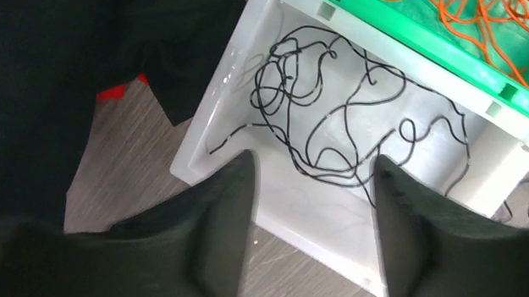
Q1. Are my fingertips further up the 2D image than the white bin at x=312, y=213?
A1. Yes.

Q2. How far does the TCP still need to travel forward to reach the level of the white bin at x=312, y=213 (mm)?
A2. Around 10 millimeters forward.

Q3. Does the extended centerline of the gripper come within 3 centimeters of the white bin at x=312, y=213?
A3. no

